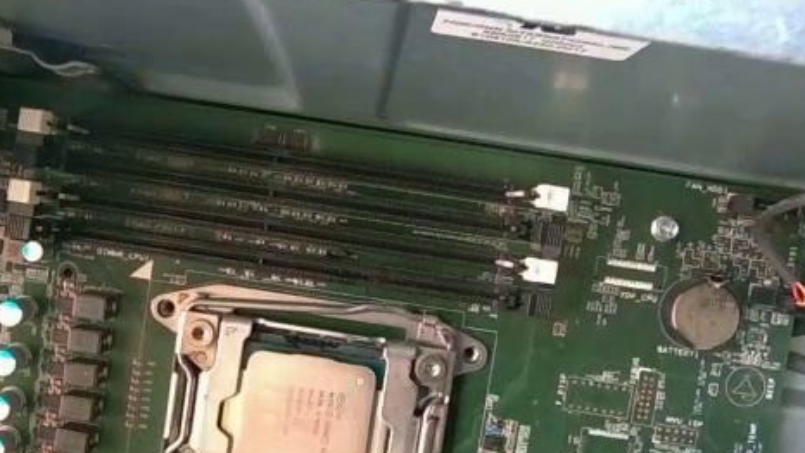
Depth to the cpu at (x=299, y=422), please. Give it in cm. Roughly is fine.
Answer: Approx. 21 cm
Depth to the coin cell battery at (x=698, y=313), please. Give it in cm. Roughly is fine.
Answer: Approx. 20 cm
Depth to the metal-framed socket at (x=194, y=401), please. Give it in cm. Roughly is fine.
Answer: Approx. 21 cm
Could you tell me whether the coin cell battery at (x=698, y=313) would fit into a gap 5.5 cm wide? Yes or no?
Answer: Yes
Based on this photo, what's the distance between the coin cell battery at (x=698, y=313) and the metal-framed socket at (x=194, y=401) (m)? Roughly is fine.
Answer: Approx. 0.16 m
